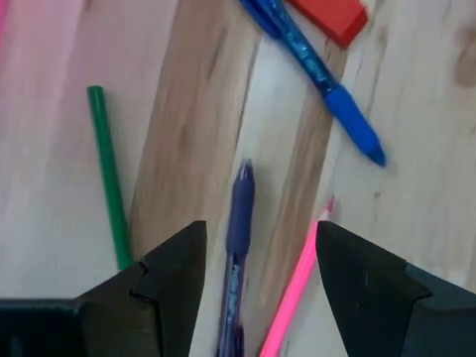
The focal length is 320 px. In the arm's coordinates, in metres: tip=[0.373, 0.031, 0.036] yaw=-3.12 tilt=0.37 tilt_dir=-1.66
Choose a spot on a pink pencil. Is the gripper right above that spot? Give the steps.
Pink pencil: pixel (300, 283)
Going straight down, the gripper lands at: (255, 222)
Gap right in the image ≈ 0.022 m
Gap up in the image ≈ -0.030 m
Image right, in the arm's axes = (cos(yaw), sin(yaw)) = (cos(-3.12), sin(-3.12)) = (-1.000, -0.022)
Image up, in the arm's axes = (-sin(yaw), cos(yaw)) = (0.022, -1.000)
Move = gap right × image right + gap up × image up = 0.022 × (-1.000, -0.022) + (-0.030) × (0.022, -1.000) = (-0.023, 0.030) m
Goal = tip + move = (0.373, 0.031) + (-0.023, 0.030) = (0.350, 0.061) m
Distance to move = √((-0.023)² + 0.030²) = 0.038 m
Lined up (within 0.02 m)? 0.038 ≥ 0.02, so no
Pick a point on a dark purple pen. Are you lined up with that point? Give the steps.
Dark purple pen: pixel (236, 252)
Going straight down, the gripper lands at: (255, 222)
Gap right in the image ≈ -0.009 m
Gap up in the image ≈ -0.015 m
Image right, in the arm's axes = (cos(yaw), sin(yaw)) = (cos(-3.12), sin(-3.12)) = (-1.000, -0.022)
Image up, in the arm's axes = (-sin(yaw), cos(yaw)) = (0.022, -1.000)
Move = gap right × image right + gap up × image up = -0.009 × (-1.000, -0.022) + (-0.015) × (0.022, -1.000) = (0.009, 0.015) m
Goal = tip + move = (0.373, 0.031) + (0.009, 0.015) = (0.382, 0.046) m
Distance to move = √(0.009² + 0.015²) = 0.017 m
Lined up (within 0.02 m)? 0.017 < 0.02, so yes
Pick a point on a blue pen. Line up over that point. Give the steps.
Blue pen: pixel (316, 73)
Going straight down, the gripper lands at: (255, 222)
Gap right in the image ≈ 0.030 m
Gap up in the image ≈ 0.071 m
Image right, in the arm's axes = (cos(yaw), sin(yaw)) = (cos(-3.12), sin(-3.12)) = (-1.000, -0.022)
Image up, in the arm's axes = (-sin(yaw), cos(yaw)) = (0.022, -1.000)
Move = gap right × image right + gap up × image up = 0.030 × (-1.000, -0.022) + 0.071 × (0.022, -1.000) = (-0.028, -0.072) m
Goal = tip + move = (0.373, 0.031) + (-0.028, -0.072) = (0.345, -0.041) m
Distance to move = √((-0.028)² + (-0.072)²) = 0.077 m
Lined up before the move (within 0.02 m)? 0.077 ≥ 0.02, so no
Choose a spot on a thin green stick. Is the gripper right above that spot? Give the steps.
Thin green stick: pixel (107, 174)
Going straight down, the gripper lands at: (255, 222)
Gap right in the image ≈ -0.071 m
Gap up in the image ≈ 0.023 m
Image right, in the arm's axes = (cos(yaw), sin(yaw)) = (cos(-3.12), sin(-3.12)) = (-1.000, -0.022)
Image up, in the arm's axes = (-sin(yaw), cos(yaw)) = (0.022, -1.000)
Move = gap right × image right + gap up × image up = -0.071 × (-1.000, -0.022) + 0.023 × (0.022, -1.000) = (0.072, -0.021) m
Goal = tip + move = (0.373, 0.031) + (0.072, -0.021) = (0.445, 0.010) m
Distance to move = √(0.072² + (-0.021)²) = 0.075 m
Lined up (within 0.02 m)? 0.075 ≥ 0.02, so no
